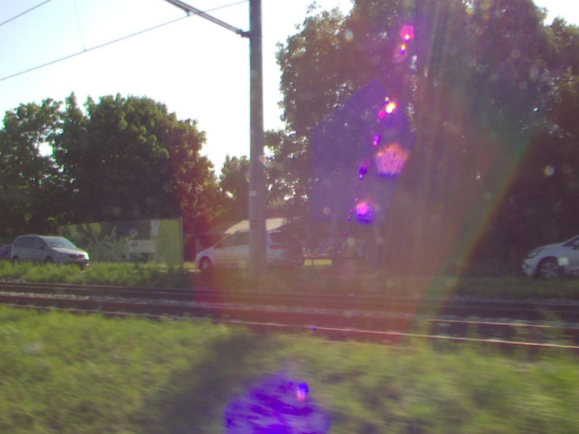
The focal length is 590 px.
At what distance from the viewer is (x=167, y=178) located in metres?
56.8

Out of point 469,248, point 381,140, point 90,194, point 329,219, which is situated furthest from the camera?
point 90,194

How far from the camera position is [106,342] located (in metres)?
5.60

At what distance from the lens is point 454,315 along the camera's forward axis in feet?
27.9

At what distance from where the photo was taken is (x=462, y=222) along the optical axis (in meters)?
18.7

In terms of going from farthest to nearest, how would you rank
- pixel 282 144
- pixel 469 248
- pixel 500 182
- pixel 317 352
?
pixel 282 144 > pixel 469 248 > pixel 500 182 > pixel 317 352

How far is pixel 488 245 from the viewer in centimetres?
1865

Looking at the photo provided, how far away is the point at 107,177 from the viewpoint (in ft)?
172

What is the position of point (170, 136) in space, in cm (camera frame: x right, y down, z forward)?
(-1130, -745, 5842)

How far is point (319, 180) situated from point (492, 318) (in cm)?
1873

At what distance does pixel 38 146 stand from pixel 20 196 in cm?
439

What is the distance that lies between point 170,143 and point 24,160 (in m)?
13.1

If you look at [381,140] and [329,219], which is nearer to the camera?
[381,140]

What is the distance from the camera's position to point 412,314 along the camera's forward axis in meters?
8.37

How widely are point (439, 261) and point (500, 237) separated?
2.13 meters

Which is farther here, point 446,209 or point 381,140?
point 381,140

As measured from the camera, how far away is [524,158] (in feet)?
60.5

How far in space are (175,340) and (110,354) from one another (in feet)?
1.97

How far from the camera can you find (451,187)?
1895 centimetres

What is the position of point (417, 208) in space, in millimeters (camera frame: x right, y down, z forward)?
(4264, -287, 19297)

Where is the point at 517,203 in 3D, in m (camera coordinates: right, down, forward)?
(7.12, -0.40, 18.01)

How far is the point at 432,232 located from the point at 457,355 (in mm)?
15611
